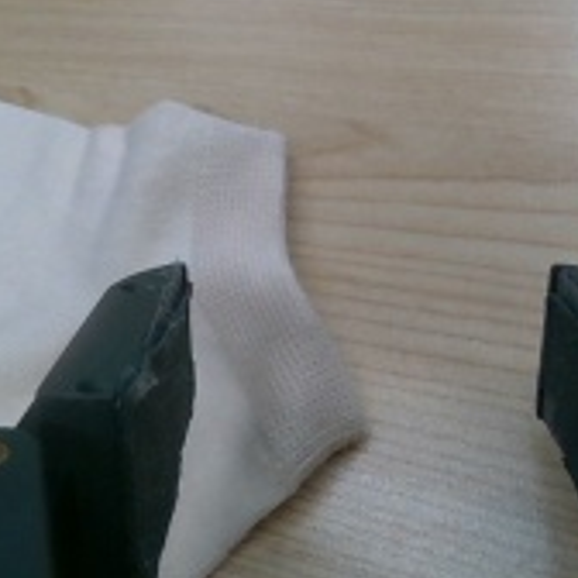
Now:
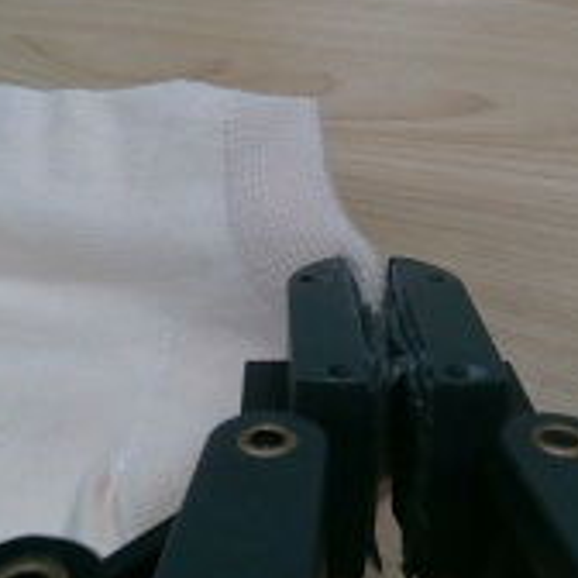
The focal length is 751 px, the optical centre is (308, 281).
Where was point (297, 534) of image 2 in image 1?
on the gripper
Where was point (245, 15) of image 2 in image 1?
out of view
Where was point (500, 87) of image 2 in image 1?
[238, 96]
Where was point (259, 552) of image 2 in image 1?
on the gripper
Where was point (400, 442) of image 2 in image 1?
on the gripper
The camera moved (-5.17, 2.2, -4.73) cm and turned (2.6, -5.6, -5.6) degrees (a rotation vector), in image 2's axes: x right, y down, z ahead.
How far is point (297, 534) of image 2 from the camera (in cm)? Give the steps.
Match in image 1: it moves with the camera, so can't triangulate
Depth by eye ~ 5.8 cm
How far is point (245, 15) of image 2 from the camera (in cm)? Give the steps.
Match in image 1: out of view, so can't triangulate
Depth by eye ~ 26.8 cm
